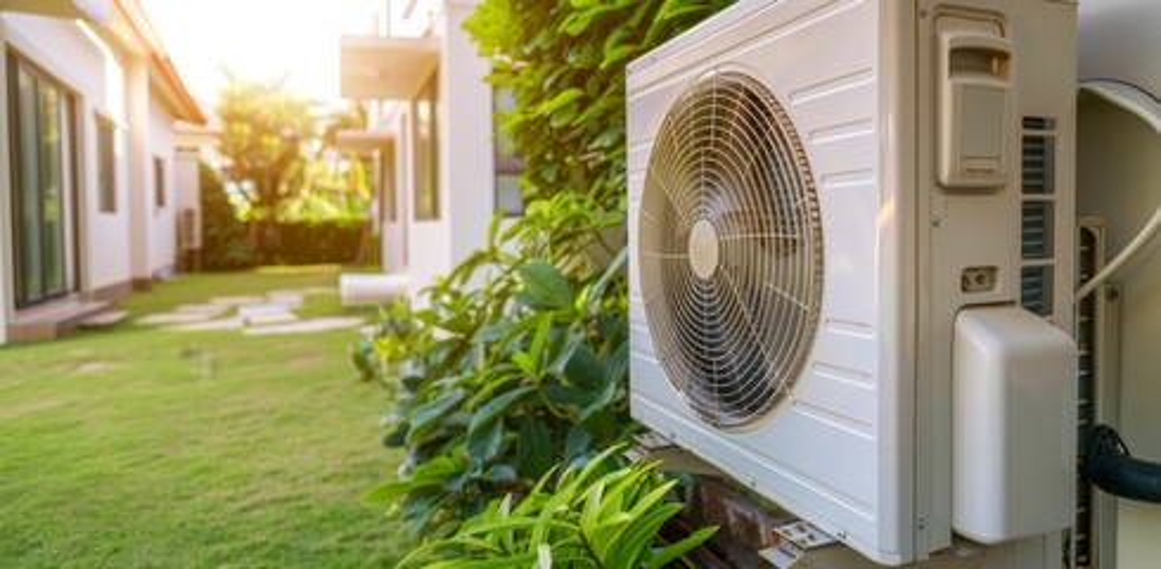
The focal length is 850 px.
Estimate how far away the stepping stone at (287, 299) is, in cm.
884.4
